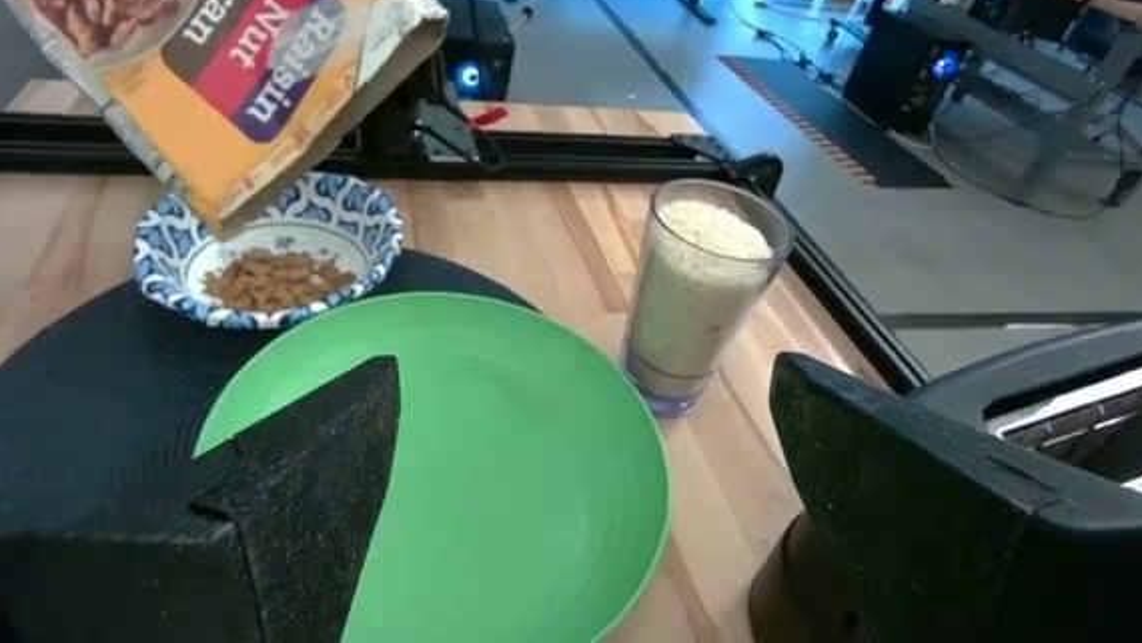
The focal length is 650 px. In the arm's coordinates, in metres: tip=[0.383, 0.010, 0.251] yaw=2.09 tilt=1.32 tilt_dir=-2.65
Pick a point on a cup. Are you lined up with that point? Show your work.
Cup: at (718, 233)
Where the gripper would land if lowered vertically: below the image
Gap right in the image ≈ 0.107 m
Gap up in the image ≈ 0.259 m
Image right, in the arm's axes = (cos(yaw), sin(yaw)) = (cos(2.09), sin(2.09)) = (-0.496, 0.868)
Image up, in the arm's axes = (-sin(yaw), cos(yaw)) = (-0.868, -0.496)
Move = gap right × image right + gap up × image up = 0.107 × (-0.496, 0.868) + 0.259 × (-0.868, -0.496) = (-0.278, -0.036) m
Goal = tip + move = (0.383, 0.010) + (-0.278, -0.036) = (0.105, -0.026) m
Length of the move = √((-0.278)² + (-0.036)²) = 0.280 m
Lined up (within 0.02 m)? 0.280 ≥ 0.02, so no
